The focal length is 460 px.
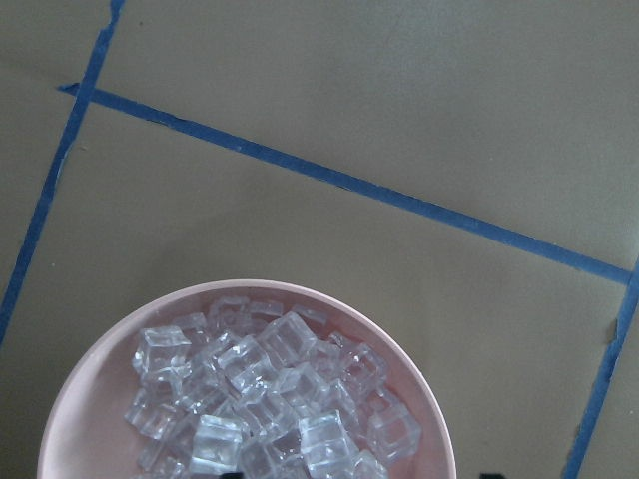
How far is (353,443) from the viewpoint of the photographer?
263 millimetres

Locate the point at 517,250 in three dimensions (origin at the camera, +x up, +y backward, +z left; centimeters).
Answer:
(-0.9, -32.0, -13.6)

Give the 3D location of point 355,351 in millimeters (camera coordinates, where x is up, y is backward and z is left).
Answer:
(-67, -273, -21)

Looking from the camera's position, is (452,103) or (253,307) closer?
(253,307)

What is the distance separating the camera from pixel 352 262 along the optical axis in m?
0.320

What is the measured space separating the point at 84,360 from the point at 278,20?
0.248 meters

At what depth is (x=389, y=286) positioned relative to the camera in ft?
1.049

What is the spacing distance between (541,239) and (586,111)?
0.309ft

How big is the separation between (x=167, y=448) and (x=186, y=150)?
19.3cm

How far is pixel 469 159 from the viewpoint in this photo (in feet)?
1.050

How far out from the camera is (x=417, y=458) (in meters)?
0.258

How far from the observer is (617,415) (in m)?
0.319

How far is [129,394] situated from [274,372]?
0.311 ft

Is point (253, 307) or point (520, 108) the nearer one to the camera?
point (253, 307)

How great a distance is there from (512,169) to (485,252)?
0.061 metres

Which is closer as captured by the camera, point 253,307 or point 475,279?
point 253,307

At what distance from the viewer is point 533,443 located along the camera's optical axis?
31.9 centimetres

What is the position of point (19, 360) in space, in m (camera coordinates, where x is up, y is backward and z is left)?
(-0.086, -0.321, 0.210)

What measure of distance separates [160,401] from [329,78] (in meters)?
0.235

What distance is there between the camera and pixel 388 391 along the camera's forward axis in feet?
0.899

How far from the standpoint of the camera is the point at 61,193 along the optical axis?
321 millimetres
